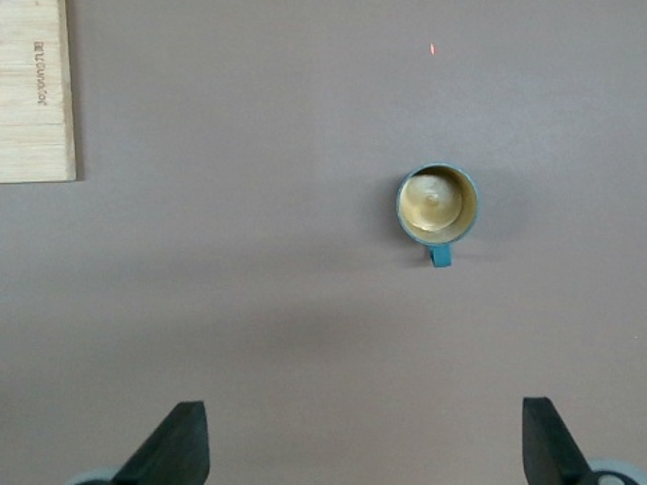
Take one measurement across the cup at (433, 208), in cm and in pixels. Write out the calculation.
True size ≈ 8.9 cm
Endpoints: (399, 190), (469, 229)
Apparent size = √((469 − 399)² + (229 − 190)²) = 80 px
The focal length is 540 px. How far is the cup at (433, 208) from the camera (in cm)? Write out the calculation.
Depth = focal length × true size ÷ apparent size = 540 × 8.9 ÷ 80 = 60.1 cm
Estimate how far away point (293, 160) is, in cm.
61.2
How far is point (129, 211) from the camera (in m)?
0.61
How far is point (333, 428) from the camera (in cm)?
63.2
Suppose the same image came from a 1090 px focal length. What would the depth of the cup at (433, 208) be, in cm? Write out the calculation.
Depth = focal length × true size ÷ apparent size = 1090 × 8.9 ÷ 80 = 121.3 cm
